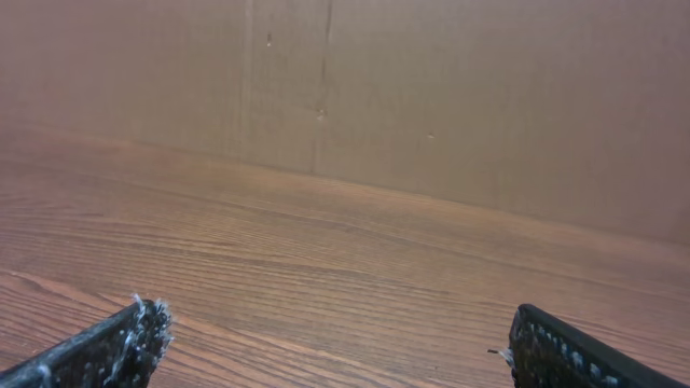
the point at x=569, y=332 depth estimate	75 mm.
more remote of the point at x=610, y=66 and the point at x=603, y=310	The point at x=610, y=66.
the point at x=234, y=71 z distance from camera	621 mm.
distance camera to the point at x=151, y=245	413 mm.
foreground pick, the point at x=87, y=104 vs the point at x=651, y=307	The point at x=651, y=307.
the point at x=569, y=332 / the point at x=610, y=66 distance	592 mm.
